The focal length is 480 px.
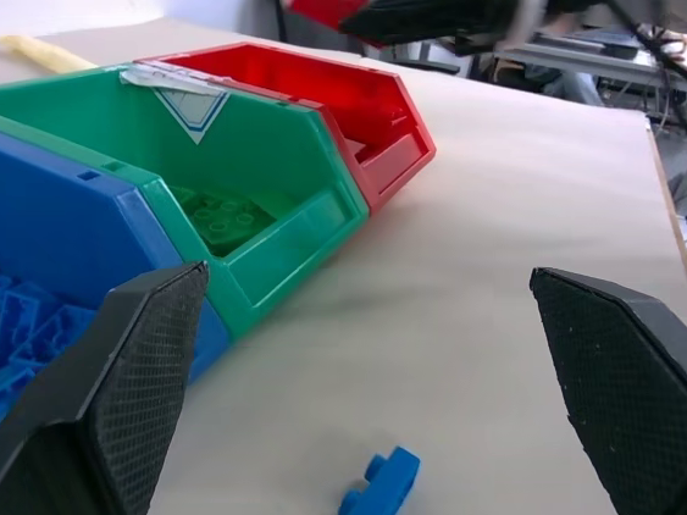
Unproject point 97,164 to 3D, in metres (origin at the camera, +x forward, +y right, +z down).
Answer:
(0.172, -0.089, -0.034)

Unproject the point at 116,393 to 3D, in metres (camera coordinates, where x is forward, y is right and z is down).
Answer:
(0.061, -0.029, 0.017)

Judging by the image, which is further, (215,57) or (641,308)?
(215,57)

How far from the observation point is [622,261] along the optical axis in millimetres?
321

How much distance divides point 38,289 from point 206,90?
0.484 feet

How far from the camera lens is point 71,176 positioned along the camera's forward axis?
0.533ft

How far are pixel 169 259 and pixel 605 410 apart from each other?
13.5 centimetres

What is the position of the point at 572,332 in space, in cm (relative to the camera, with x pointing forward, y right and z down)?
(8.7, 4.1, 1.4)

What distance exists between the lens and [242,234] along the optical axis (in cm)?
25.0

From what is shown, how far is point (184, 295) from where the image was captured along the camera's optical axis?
88 millimetres

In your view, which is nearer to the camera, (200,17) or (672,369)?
(672,369)

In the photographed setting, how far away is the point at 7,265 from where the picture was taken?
212 millimetres

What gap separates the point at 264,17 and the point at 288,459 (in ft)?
3.290

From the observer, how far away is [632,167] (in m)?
0.476

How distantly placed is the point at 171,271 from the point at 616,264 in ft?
1.019

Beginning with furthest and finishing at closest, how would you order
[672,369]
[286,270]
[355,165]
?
1. [355,165]
2. [286,270]
3. [672,369]

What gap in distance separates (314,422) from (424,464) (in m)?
0.044

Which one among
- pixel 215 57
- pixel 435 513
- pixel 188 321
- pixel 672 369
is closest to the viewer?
pixel 672 369

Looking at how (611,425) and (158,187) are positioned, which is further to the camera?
(158,187)

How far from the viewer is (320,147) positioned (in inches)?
10.20

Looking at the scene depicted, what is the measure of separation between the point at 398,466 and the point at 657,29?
288 mm

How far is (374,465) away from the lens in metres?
0.161

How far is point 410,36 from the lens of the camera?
26.0 cm
